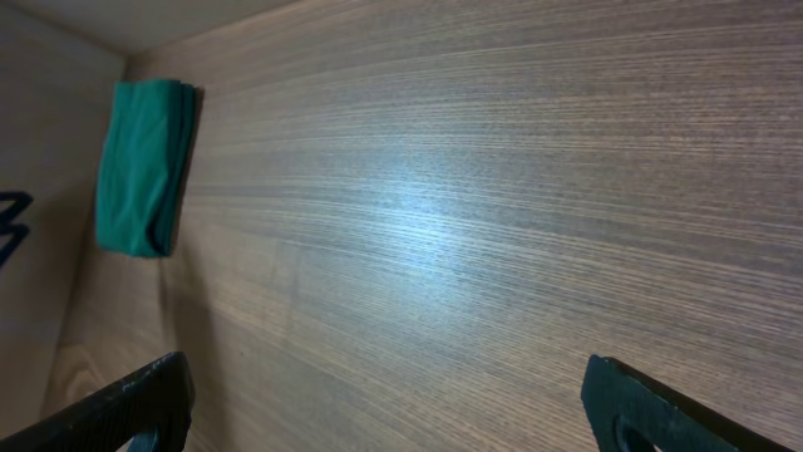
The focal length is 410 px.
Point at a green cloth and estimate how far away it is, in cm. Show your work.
Location: (152, 124)
Endpoints: (127, 253), (158, 81)
Apparent span = √((158 - 127)² + (253 - 81)²) = 175 px
Real span ≈ 24.8 cm
Distance from the camera = focal length × real span / apparent span = 410 × 24.8 / 175 = 58.1 cm
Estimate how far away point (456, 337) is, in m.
0.289
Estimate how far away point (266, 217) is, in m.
0.445
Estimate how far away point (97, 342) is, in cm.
67.2
